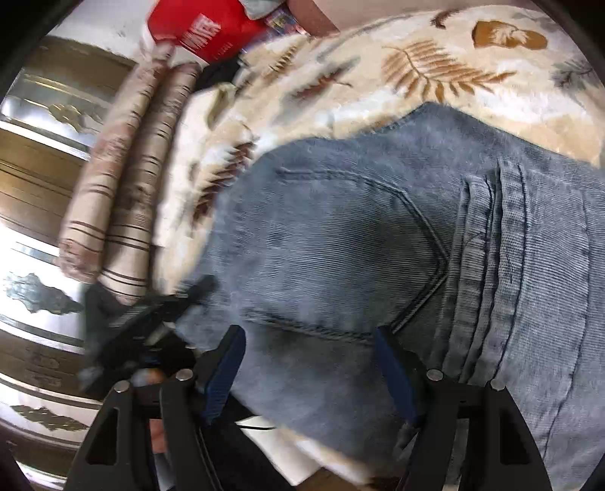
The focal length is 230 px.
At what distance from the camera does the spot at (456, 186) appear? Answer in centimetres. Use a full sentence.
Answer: From the lens, the spot at (456, 186) is about 11.6 centimetres away.
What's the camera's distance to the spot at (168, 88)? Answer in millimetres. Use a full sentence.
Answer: The z-distance from the camera to the spot at (168, 88) is 414 millimetres.
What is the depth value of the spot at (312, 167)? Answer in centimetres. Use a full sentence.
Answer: The spot at (312, 167) has a depth from the camera of 15.7 centimetres.
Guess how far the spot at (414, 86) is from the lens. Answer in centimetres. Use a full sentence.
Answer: The spot at (414, 86) lies at roughly 16.1 centimetres from the camera.
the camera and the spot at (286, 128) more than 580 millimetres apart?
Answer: No.
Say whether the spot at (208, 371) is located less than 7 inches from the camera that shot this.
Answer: Yes.
